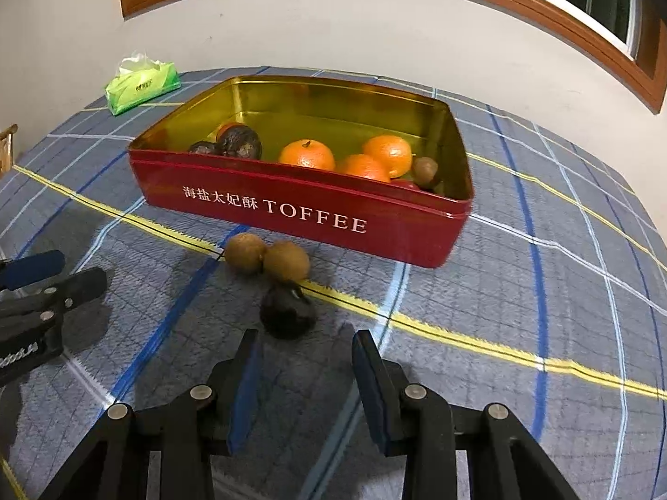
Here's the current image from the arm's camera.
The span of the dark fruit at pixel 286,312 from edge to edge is 24 mm.
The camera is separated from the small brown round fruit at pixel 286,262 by 140 mm.
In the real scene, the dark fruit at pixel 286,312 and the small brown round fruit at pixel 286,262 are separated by 27 mm, point to point.
